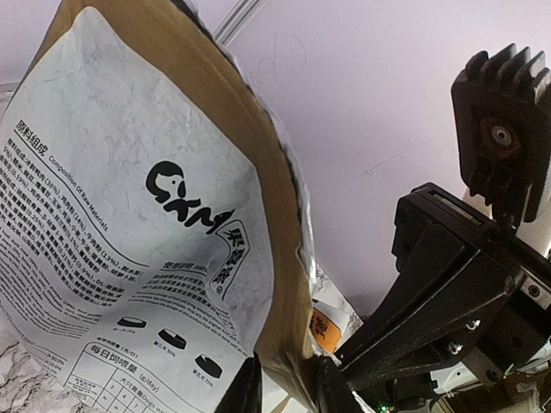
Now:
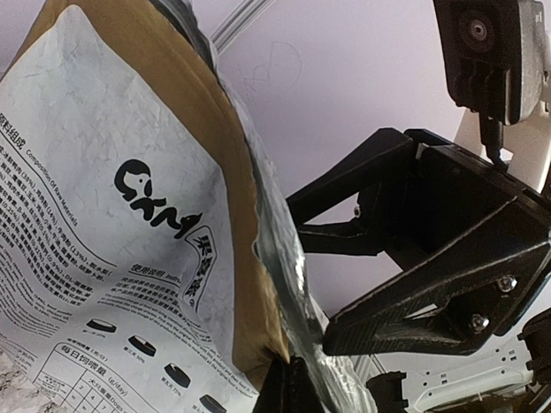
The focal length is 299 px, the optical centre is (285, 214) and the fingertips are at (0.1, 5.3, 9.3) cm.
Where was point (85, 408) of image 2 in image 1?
[117, 407]
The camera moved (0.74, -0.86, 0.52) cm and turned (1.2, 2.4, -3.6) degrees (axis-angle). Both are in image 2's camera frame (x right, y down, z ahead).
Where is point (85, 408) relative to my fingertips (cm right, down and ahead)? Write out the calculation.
In image 1: (117, 407)
Lens distortion: too large to triangulate
Depth by eye ≈ 12.7 cm
Right of the camera ≈ -12.2 cm
Down from the camera ≈ 11.8 cm
Offset = (right, down, depth) - fingertips = (-12.2, 11.8, 12.7) - (0.1, 5.3, 9.3) = (-12.3, 6.5, 3.4) cm
Would closing now pinch that exact spot? no
